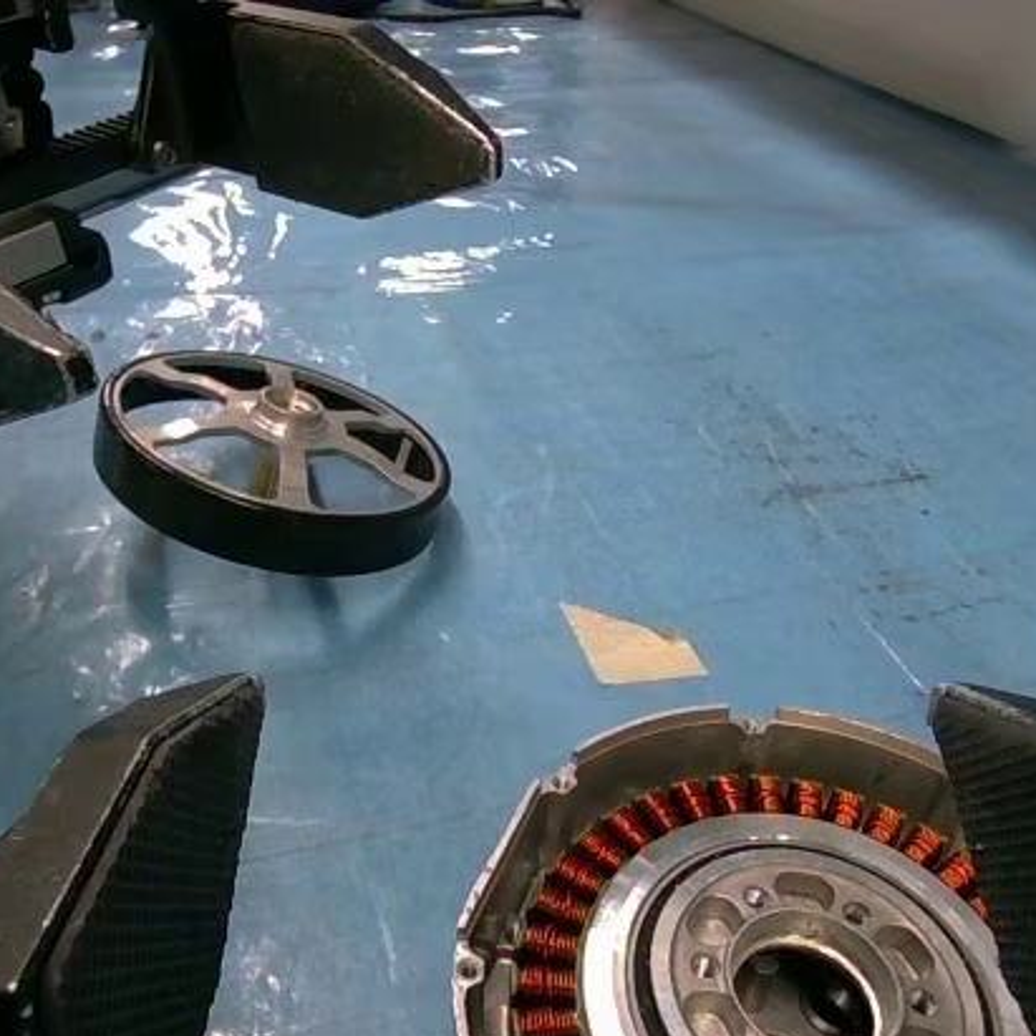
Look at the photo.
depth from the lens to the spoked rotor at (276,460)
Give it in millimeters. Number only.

227

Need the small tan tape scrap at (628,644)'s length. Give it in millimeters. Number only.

29

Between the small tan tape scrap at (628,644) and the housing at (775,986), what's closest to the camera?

housing

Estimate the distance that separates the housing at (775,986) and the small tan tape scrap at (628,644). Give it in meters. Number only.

0.097

